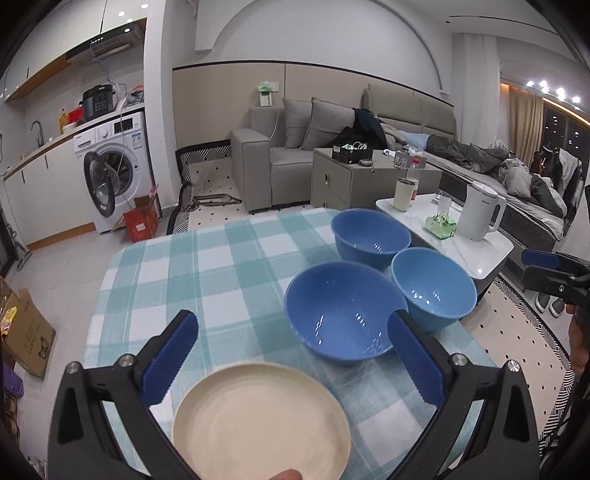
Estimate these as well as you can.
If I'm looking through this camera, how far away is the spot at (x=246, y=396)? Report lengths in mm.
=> approximately 243 mm
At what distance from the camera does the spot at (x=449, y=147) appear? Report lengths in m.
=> approximately 1.763 m
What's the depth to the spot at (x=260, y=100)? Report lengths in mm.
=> approximately 1756 mm
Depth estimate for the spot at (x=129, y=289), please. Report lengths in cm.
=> approximately 39.1 cm
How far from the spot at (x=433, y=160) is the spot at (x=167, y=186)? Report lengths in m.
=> approximately 2.159 m
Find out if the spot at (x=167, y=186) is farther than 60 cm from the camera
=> yes
